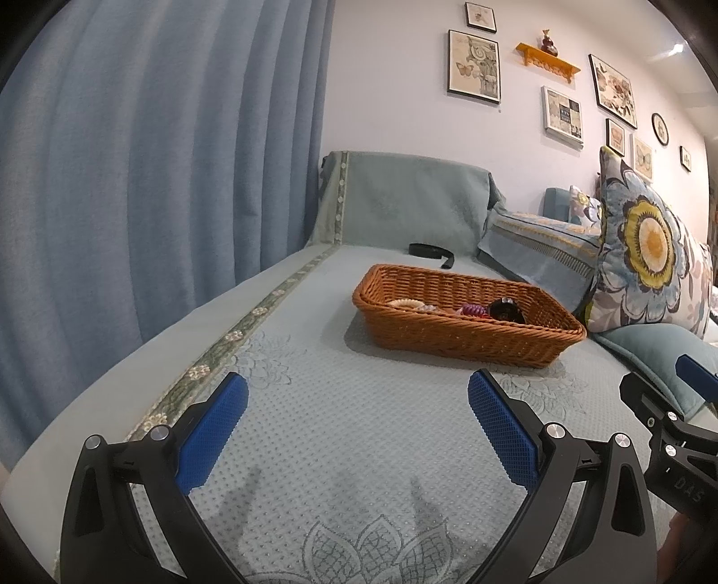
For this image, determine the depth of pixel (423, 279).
Its depth is about 44.3 cm.
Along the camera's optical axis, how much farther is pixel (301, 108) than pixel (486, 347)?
I'd say 69.6 cm.
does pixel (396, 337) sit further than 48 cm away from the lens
nope
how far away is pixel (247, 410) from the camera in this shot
It's roughly 21.0 cm from the lens.
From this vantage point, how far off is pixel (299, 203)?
118.2 cm from the camera.
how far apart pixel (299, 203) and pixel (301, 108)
~44.4 cm
